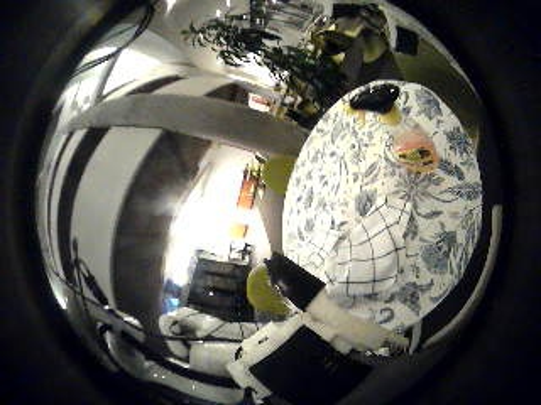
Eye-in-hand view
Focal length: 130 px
[INFO] distance from camera to the spot at pixel [190, 129]: 4.7 feet
[INFO] camera depth of the spot at pixel [374, 216]: 0.9 feet
[INFO] true distance the spot at pixel [235, 174] to the spot at pixel [315, 240]: 14.8 feet
[INFO] the spot at pixel [163, 208] z-depth: 6.4 feet
